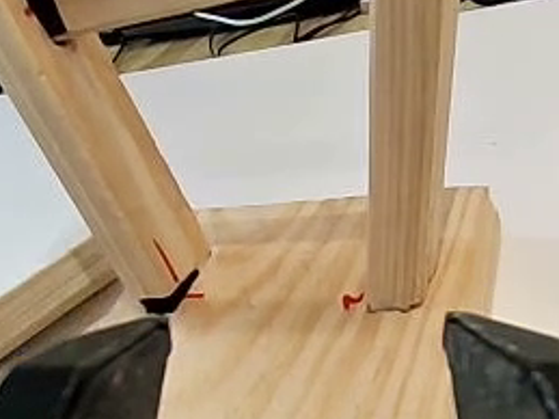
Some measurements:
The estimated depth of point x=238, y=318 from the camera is 22 cm.
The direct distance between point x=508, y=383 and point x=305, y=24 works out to 53 cm.
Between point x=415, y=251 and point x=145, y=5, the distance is 11 cm.
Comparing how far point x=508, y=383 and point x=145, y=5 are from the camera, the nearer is point x=508, y=383.
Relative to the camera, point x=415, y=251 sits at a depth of 20 cm.
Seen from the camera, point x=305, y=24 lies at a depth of 58 cm.
